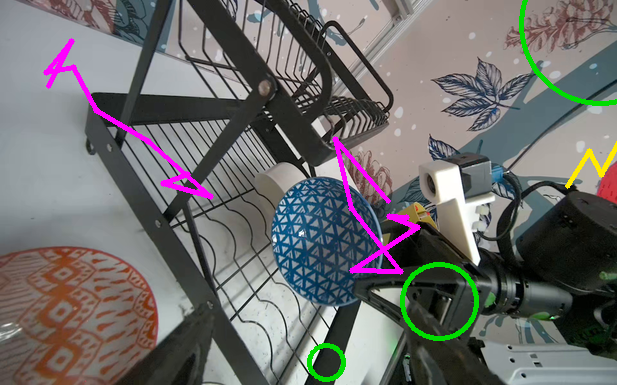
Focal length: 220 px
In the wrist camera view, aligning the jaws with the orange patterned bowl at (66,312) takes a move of 7.1 inches left and 2.6 inches down.
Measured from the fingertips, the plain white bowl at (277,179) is 9.2 inches away.
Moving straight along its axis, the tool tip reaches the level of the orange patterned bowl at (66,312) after 1.9 inches.
